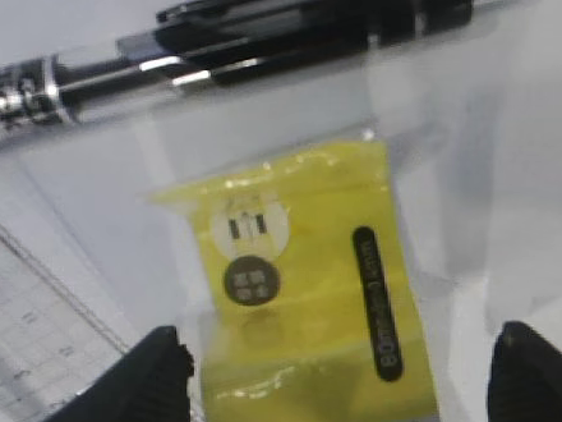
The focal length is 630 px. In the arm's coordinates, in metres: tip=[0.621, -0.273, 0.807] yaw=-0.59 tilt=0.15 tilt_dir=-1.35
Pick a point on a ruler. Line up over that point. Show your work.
Ruler: pixel (12, 331)
Where the gripper would land: (336, 343)
Error right in the picture ~ -0.060 m
Error up in the picture ~ 0.003 m
Picture right, in the arm's axes = (cos(yaw), sin(yaw)) = (cos(-0.59), sin(-0.59)) = (0.831, -0.556)
Picture up, in the arm's axes = (-sin(yaw), cos(yaw)) = (0.556, 0.831)
Move = error right * picture right + error up * picture up = -0.060 * (0.831, -0.556) + 0.003 * (0.556, 0.831) = (-0.048, 0.036) m
Target = tip + move = (0.621, -0.273) + (-0.048, 0.036) = (0.573, -0.237) m
Length of the move = sqrt((-0.048)**2 + 0.036**2) = 0.060 m
Lined up before moving (within 0.02 m)? 0.060 >= 0.02, so no
